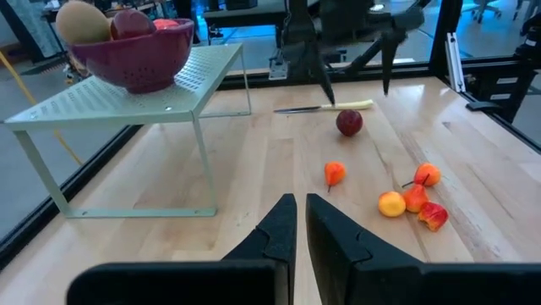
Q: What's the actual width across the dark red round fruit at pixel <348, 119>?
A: Approx. 0.044 m
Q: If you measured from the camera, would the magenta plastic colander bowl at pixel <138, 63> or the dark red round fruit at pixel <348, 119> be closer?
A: The magenta plastic colander bowl
